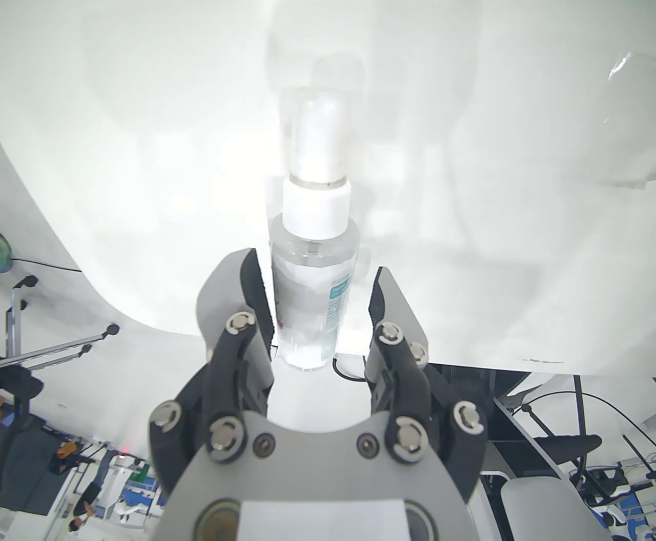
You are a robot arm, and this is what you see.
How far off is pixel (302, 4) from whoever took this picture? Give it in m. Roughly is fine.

approx. 0.07m

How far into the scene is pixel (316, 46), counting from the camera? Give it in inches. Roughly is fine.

approx. 3in

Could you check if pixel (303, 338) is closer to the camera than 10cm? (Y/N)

N

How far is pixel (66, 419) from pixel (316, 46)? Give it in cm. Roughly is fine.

approx. 495cm

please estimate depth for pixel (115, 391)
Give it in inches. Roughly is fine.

approx. 81in

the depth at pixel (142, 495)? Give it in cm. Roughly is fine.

approx. 363cm

